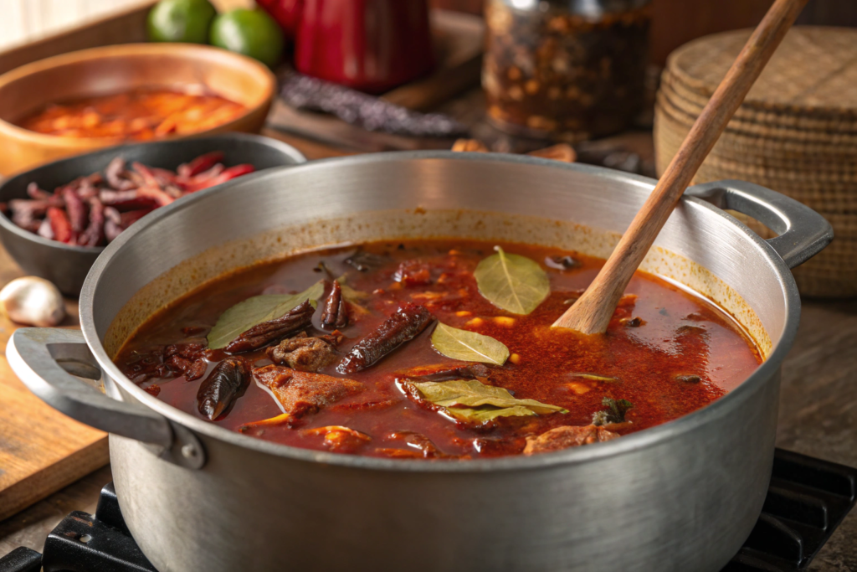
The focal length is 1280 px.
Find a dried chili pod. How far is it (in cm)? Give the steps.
Position in the image: (387, 337)
Endpoints: (338, 371), (427, 310)
Size in pixels = √((427 − 338)² + (371 − 310)²) = 108 px
Actual size ≈ 4.9 cm
Depth = focal length × actual size / size in pixels = 1280 × 4.9 / 108 = 58.1 cm
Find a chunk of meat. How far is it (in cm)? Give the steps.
Position in the image: (304, 389)
Endpoints: (256, 383), (364, 389)
Size in pixels = √((364 − 256)² + (389 − 383)²) = 108 px
Actual size ≈ 4.6 cm
Depth = focal length × actual size / size in pixels = 1280 × 4.6 / 108 = 54.5 cm
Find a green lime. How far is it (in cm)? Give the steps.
Position in the image: (249, 35)
Endpoints: (212, 23), (283, 46)
Size in pixels = √((283 − 212)² + (46 − 23)²) = 75 px
Actual size ≈ 6.0 cm
Depth = focal length × actual size / size in pixels = 1280 × 6.0 / 75 = 102.4 cm
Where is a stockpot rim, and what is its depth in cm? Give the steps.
Position in the image: (454, 465)
Endpoints: (84, 326), (788, 347)
Size in pixels = √((788 − 84)² + (347 − 326)²) = 704 px
Actual size ≈ 24.7 cm
Depth = focal length × actual size / size in pixels = 1280 × 24.7 / 704 = 44.9 cm
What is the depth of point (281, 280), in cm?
65.0
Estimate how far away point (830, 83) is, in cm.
72.6
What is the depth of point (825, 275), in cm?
73.1
